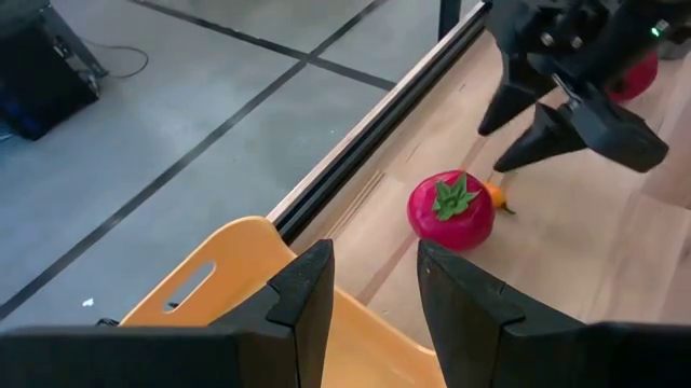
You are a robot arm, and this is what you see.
**Determine the distance from the spot at pixel column 353, row 237 to the spot at pixel column 114, row 220. [m] Roughly is fine. Digits only.**
1.7

**How far back from the spot at pixel column 397, row 294 is the spot at pixel column 350, row 42 along the optical axis? [m] Roughly is fine. Digits only.**
1.9

**Between the spot at pixel column 353, row 237 and the spot at pixel column 251, row 203, which is nearer the lens?**
spot at pixel column 353, row 237

**Which is at a greater distance from the camera, the spot at pixel column 397, row 47 or the spot at pixel column 114, row 220?**
spot at pixel column 397, row 47

**Tell me the distance from the viewpoint to the spot at pixel column 180, row 168. [m] Roughly is fine. Digits only.**
1.8

**What is the direct line distance between the spot at pixel column 251, row 203 and the spot at pixel column 180, row 168? [m] Roughly is fine. Digits only.**
0.5

**Distance, the spot at pixel column 397, row 47 to the spot at pixel column 350, row 42? [m] Roughly is fine. Digits only.**
0.3

